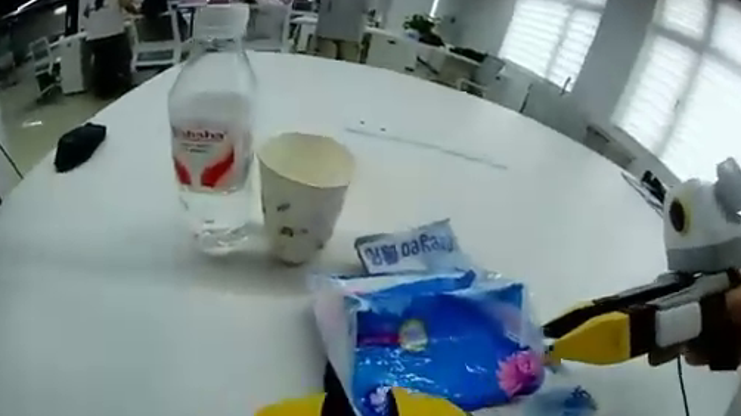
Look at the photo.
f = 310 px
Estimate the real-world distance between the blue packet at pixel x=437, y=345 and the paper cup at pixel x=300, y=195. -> That's roughly 12.0 cm.
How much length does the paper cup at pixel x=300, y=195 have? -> It comes to about 9.6 cm.
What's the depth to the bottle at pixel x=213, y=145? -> Maybe 15.9 cm.
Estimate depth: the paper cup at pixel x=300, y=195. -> Around 18.3 cm.
